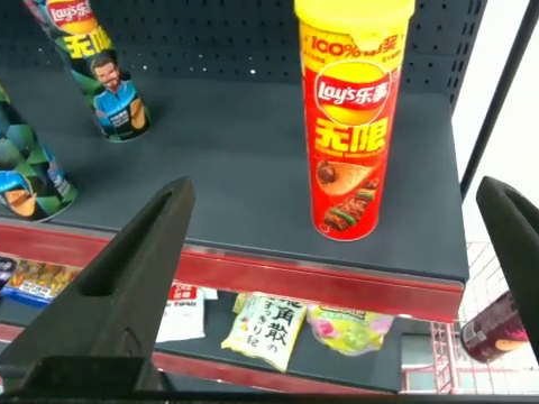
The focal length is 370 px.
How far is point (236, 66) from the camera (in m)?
0.547
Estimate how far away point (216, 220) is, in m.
0.377
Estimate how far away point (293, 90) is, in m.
0.538
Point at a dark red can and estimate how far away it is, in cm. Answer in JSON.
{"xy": [492, 336], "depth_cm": 53.2}
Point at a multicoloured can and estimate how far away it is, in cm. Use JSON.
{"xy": [65, 17], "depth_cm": 35.1}
